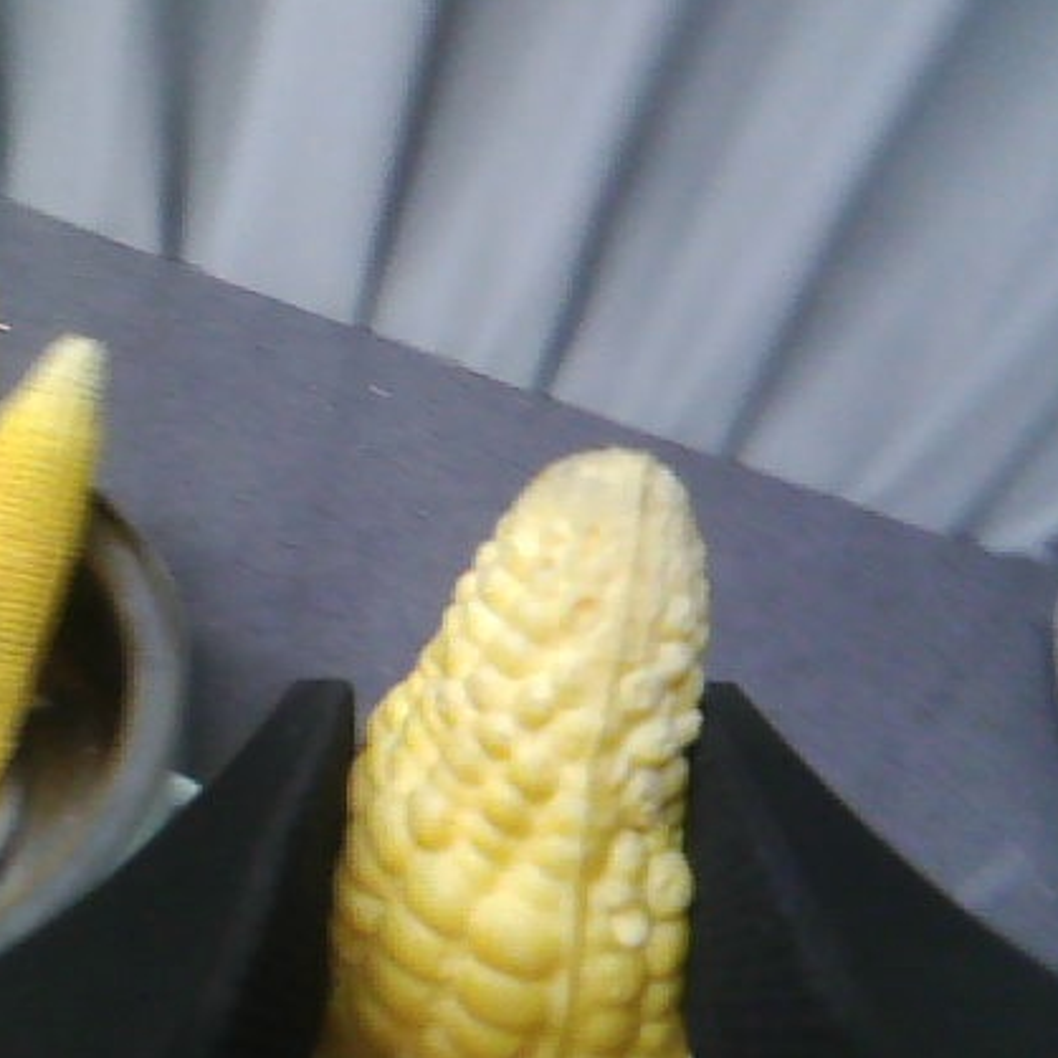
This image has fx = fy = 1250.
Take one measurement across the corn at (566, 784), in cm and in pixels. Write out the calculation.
Actual size ≈ 2.8 cm
Edge pixels: (352, 773), (683, 791)
Size in the image = √((683 - 352)² + (791 - 773)²) = 331 px
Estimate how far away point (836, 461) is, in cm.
79.2
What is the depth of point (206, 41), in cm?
69.4
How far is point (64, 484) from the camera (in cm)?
45.6
